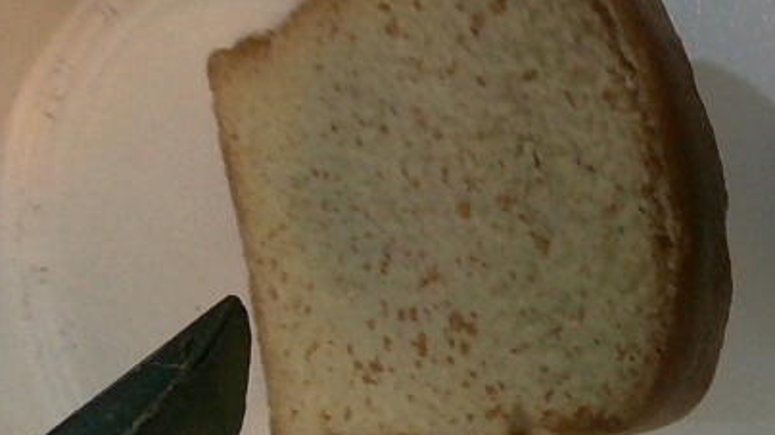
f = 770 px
**Question:** Would tapping the plate seen at <85, 225> from the right move it closer to the middle of the image?
**Answer:** no

**Question:** If the plate seen at <85, 225> were pushed directly away from the centre of the photo, which way would it move in the image, right or left?
**Answer:** left

